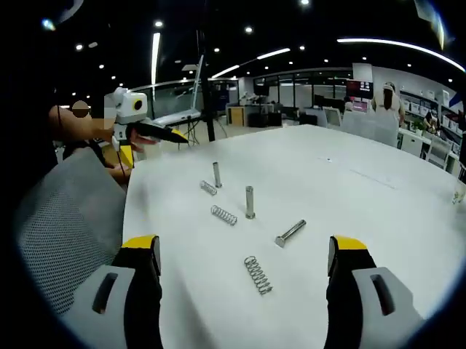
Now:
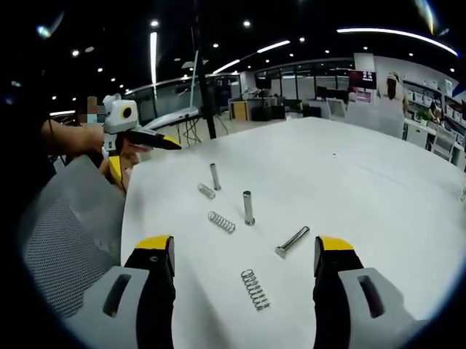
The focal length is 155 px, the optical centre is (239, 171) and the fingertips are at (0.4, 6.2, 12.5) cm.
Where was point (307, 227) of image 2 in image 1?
[304, 220]
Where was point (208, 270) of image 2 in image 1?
[212, 259]
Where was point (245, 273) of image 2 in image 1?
[248, 259]
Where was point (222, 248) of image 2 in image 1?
[225, 239]
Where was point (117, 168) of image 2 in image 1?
[129, 156]
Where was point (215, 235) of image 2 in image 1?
[217, 227]
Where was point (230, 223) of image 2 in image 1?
[232, 216]
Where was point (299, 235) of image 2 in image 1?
[297, 227]
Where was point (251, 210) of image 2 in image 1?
[252, 205]
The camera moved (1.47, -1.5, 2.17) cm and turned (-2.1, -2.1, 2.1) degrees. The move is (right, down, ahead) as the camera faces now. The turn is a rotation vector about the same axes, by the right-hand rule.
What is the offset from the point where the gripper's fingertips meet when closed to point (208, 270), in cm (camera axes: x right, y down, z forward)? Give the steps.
Same point in image 1: (212, 259)
Lens distortion: too large to triangulate
Estimated depth: about 16.4 cm
Right of the camera: about -3.9 cm
Down from the camera: about 12.6 cm
From the fingertips = (right, down, depth) - fingertips = (-3.9, 12.6, 16.4) - (0.4, 6.2, 12.5) = (-4.3, 6.4, 3.9) cm
If I closed now, would that point be between the fingertips? no
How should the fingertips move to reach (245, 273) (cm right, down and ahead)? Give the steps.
Same point in image 1: (248, 259)
Lens distortion: too large to triangulate
Estimated depth: about 15.8 cm
Right of the camera: about 0.8 cm
Down from the camera: about 12.3 cm
From the fingertips = (right, down, depth) - fingertips = (0.8, 12.3, 15.8) - (0.4, 6.2, 12.5) = (0.4, 6.1, 3.3) cm
If I closed now, would that point be between the fingertips? no
